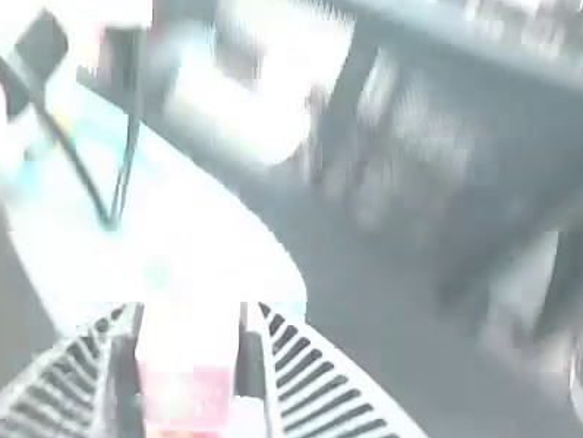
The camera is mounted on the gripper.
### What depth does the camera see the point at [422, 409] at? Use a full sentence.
The point at [422, 409] sits 40.4 centimeters from the camera.

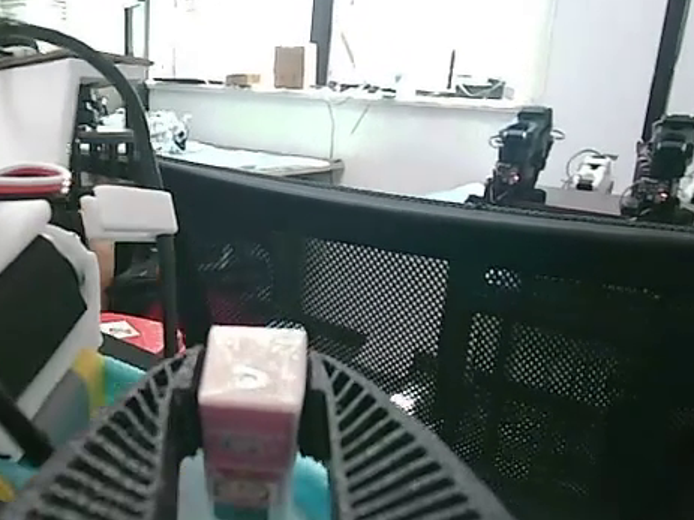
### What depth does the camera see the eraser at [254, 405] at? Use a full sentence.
The eraser at [254, 405] sits 11.8 centimeters from the camera.

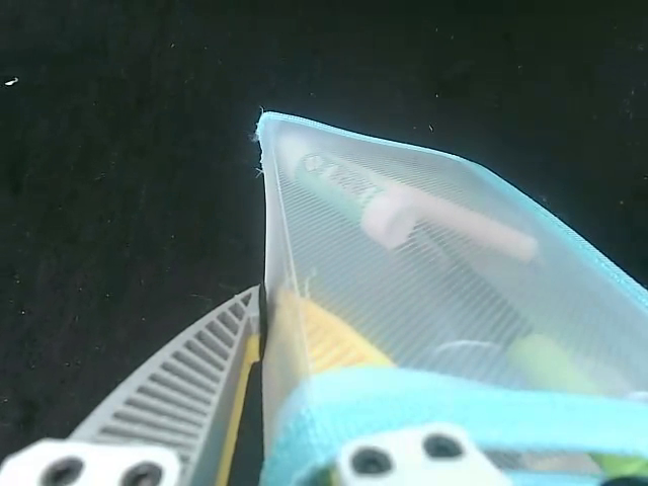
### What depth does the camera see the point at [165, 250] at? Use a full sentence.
The point at [165, 250] sits 25.9 centimeters from the camera.

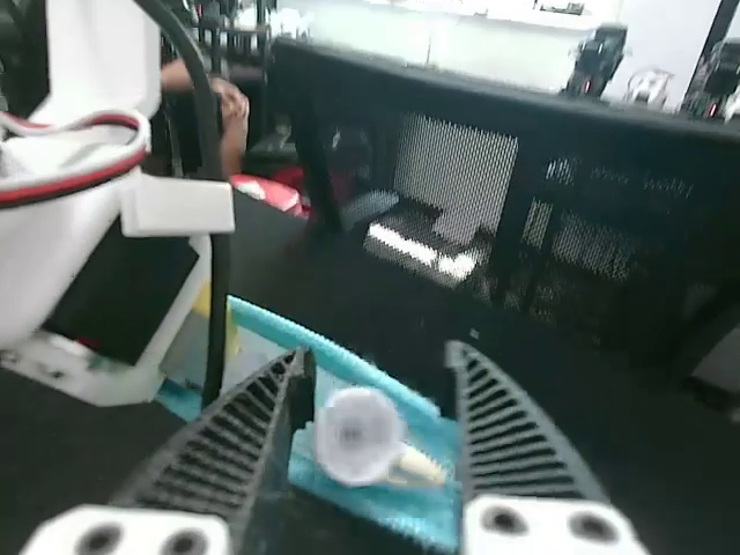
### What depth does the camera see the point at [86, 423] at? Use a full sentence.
The point at [86, 423] sits 29.2 centimeters from the camera.

